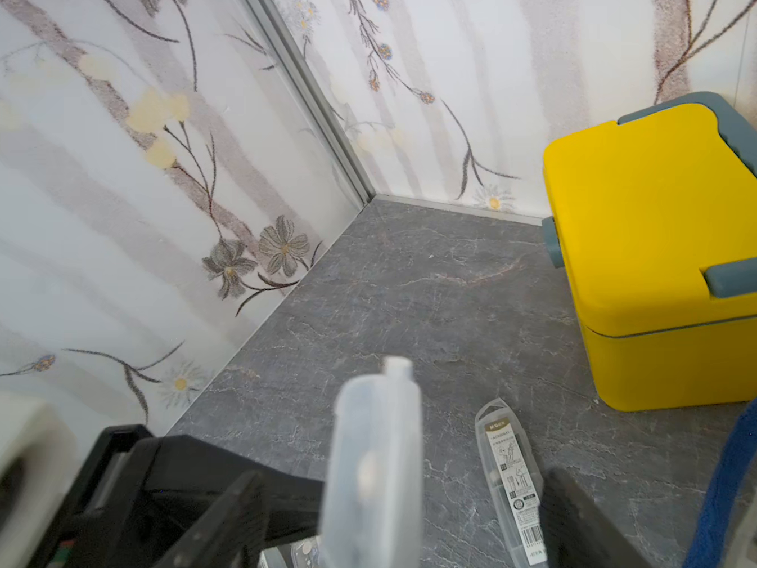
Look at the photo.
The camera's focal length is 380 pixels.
remaining stroke from the gripper tips to the long white label at (520,490): 0.158 m
the box at (715,258) from gripper fingertips: 0.266 m
TCP lateral offset to the long white label at (520,490): 0.108 m to the right
